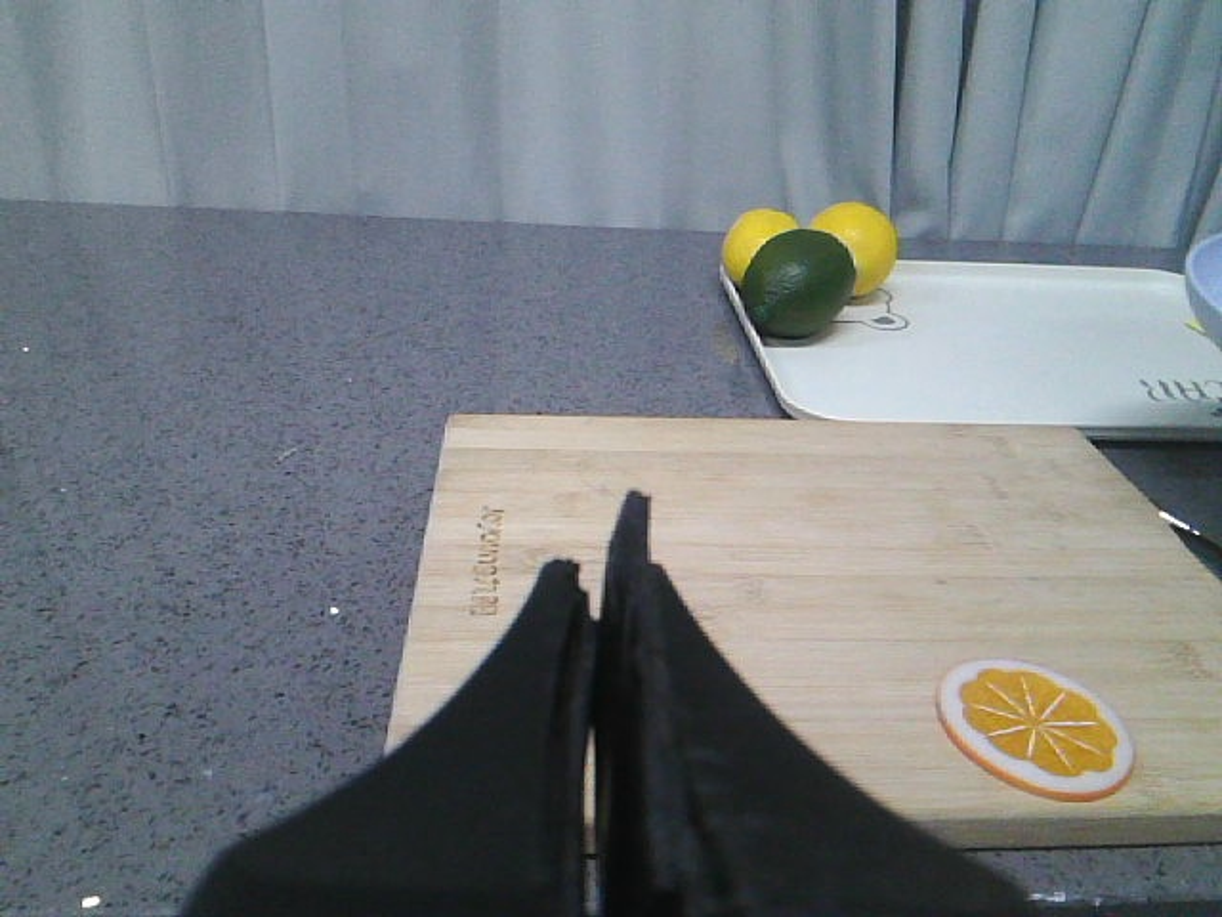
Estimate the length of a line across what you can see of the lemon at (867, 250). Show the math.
True size ≈ 6.2 cm
Endpoints: (838, 205), (885, 277)
Size in pixels = √((885 - 838)² + (277 - 205)²) = 86 px
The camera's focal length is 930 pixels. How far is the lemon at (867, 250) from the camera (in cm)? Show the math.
Depth = focal length × true size / size in pixels = 930 × 6.2 / 86 = 67.0 cm
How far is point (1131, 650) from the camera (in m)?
0.345
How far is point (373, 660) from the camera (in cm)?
34.2
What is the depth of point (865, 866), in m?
0.061
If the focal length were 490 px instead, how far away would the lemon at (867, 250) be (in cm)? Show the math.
Depth = focal length × true size / size in pixels = 490 × 6.2 / 86 = 35.3 cm
